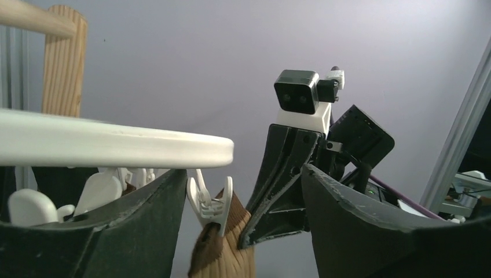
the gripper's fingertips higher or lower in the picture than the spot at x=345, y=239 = higher
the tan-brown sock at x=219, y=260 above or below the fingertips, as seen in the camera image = below
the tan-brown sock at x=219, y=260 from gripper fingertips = 2.7 in
